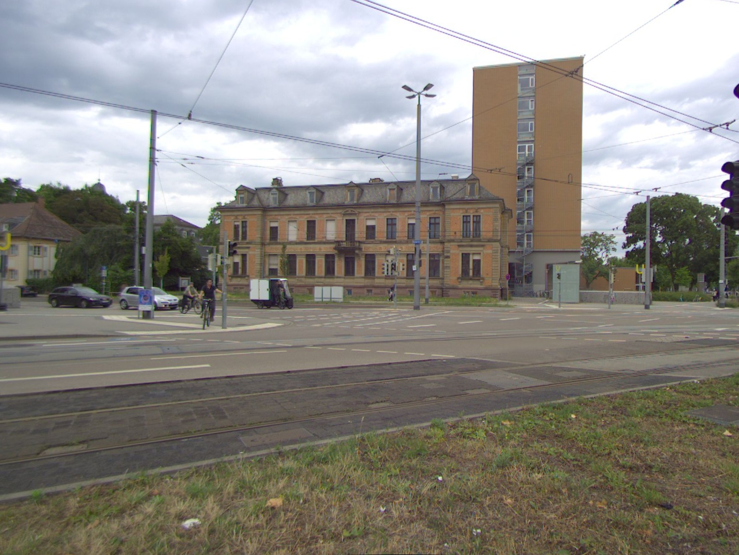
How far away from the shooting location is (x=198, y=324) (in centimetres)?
1739

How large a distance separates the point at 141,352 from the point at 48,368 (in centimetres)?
206

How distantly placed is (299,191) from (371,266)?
13241 millimetres

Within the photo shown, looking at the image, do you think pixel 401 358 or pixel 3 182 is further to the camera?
pixel 3 182

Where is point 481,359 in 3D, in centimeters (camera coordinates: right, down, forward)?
(231, 162, 917)

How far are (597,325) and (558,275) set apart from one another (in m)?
34.6

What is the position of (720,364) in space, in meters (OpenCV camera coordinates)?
(7.02, 1.67, 8.61)

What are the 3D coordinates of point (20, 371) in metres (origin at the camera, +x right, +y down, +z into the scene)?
(-5.72, 1.48, 7.91)

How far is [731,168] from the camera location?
6873mm

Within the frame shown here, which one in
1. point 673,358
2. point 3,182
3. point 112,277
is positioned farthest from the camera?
point 3,182

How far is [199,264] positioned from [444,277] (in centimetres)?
3962

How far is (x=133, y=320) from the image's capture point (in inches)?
703

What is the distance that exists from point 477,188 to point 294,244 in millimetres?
23410

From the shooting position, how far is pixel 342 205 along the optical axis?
56008mm

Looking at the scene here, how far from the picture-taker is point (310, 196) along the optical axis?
211 ft

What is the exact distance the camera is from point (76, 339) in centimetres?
1276

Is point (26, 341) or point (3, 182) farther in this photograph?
point (3, 182)

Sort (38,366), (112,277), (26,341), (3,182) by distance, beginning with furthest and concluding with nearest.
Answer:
(3,182) > (112,277) > (26,341) > (38,366)

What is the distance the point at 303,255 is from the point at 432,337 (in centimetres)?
4619

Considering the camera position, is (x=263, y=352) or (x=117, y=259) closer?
(x=263, y=352)

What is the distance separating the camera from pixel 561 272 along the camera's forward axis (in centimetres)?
4980

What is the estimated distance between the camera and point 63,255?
2387 inches

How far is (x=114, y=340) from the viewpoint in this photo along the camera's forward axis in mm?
12337
